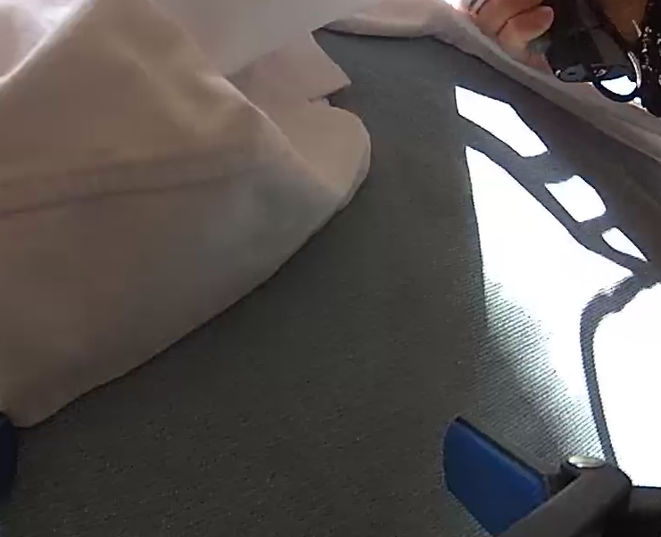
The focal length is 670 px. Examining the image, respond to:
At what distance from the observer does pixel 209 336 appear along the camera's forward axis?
14.7cm

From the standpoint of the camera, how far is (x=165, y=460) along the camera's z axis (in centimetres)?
12.4

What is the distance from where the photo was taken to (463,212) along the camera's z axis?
0.699 ft

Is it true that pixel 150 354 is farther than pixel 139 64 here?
Yes

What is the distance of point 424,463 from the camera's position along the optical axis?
0.481ft

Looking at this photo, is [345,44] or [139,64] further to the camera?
[345,44]

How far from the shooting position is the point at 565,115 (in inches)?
12.56

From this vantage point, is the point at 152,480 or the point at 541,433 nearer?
the point at 152,480

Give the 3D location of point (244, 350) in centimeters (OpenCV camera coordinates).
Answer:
(-1.9, 1.9, 14.8)

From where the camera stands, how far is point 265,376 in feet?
0.477

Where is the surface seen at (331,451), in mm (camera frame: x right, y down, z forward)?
(1, 40, 140)

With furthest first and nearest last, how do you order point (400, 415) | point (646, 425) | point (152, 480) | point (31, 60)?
1. point (646, 425)
2. point (400, 415)
3. point (152, 480)
4. point (31, 60)

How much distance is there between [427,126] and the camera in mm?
243

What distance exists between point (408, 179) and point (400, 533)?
0.118 meters

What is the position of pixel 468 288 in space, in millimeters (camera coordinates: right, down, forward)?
(40, 6, 190)

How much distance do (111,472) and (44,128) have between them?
66mm

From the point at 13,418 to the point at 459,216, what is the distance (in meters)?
0.148

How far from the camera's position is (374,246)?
186 mm

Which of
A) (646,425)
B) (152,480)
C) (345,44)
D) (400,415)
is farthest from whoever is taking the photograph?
(345,44)

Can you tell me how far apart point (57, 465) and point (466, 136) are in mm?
194

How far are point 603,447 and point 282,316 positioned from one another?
101 mm

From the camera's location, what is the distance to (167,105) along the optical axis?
0.387ft
